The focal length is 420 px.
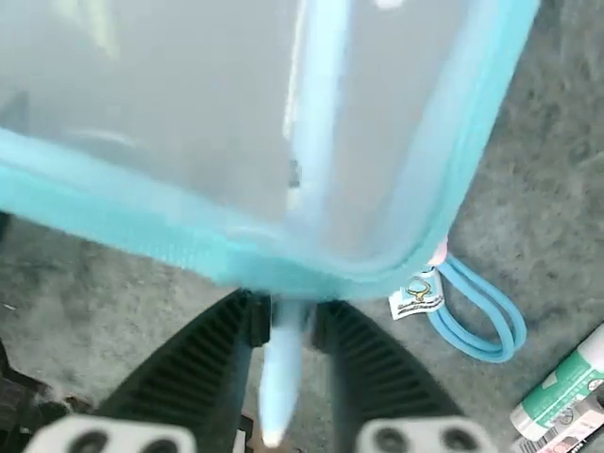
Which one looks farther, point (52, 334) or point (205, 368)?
point (52, 334)

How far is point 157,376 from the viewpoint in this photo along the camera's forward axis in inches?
3.39

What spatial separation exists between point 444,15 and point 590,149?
0.09 m

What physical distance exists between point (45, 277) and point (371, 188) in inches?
7.00

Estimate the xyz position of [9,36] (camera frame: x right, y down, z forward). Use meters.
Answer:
(-0.118, -0.075, 0.166)

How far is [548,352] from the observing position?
0.799ft

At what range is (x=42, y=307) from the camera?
9.26 inches

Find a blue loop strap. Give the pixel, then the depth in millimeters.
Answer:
(479, 316), 234 millimeters

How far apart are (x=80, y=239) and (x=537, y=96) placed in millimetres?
225

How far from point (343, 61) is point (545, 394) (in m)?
0.22

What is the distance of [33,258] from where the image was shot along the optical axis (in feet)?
0.73

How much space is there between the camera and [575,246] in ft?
0.70

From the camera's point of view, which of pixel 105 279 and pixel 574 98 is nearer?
pixel 574 98

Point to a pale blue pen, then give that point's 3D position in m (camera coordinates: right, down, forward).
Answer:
[279, 383], at (-0.010, 0.052, 0.142)

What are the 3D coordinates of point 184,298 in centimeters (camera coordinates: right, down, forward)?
(-6.8, 3.9, 23.0)

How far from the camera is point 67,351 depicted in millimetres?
249

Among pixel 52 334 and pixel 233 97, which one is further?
pixel 52 334

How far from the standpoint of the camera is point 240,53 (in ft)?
0.56

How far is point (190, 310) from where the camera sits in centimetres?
23.4
